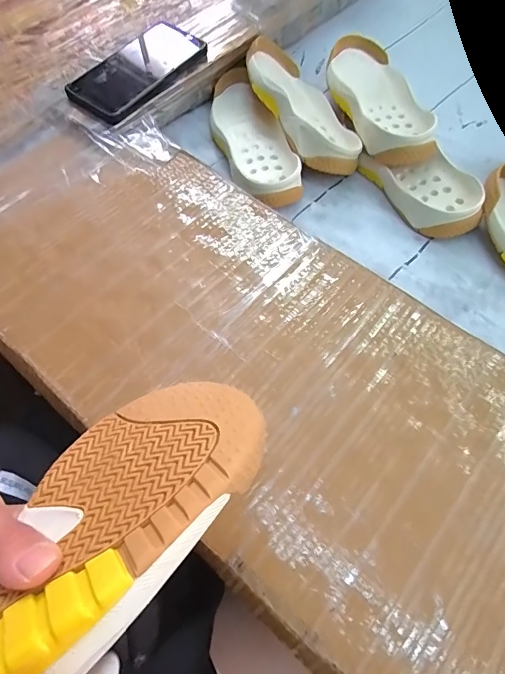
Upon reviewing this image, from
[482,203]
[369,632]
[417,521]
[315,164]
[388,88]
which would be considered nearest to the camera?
[369,632]

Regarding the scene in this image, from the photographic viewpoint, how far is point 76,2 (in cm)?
56.1

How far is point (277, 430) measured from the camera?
0.989ft

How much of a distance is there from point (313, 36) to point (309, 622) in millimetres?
749

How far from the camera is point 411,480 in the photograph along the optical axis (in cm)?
28.5

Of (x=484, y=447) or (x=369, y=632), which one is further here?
(x=484, y=447)

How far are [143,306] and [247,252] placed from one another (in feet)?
0.357

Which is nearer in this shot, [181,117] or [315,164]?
[315,164]

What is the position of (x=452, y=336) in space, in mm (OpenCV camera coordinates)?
(168, 0, 334)

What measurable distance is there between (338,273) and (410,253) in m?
0.108

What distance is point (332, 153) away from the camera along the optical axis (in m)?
0.442

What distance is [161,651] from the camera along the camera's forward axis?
27.7 centimetres

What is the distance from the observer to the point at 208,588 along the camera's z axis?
31.1 cm

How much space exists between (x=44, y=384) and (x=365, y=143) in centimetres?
40.9

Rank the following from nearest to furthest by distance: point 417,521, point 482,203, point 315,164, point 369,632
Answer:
point 369,632, point 417,521, point 482,203, point 315,164

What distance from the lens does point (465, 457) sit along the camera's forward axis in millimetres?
291

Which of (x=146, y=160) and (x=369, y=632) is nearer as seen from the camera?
(x=369, y=632)

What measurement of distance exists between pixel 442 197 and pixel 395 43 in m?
0.347

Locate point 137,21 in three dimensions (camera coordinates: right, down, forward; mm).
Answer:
(-160, -438, 552)

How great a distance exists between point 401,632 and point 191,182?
1.354ft

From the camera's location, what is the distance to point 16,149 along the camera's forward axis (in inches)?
17.21

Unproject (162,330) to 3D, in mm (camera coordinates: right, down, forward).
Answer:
(-77, -6, 340)

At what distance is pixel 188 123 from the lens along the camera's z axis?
1.727 ft
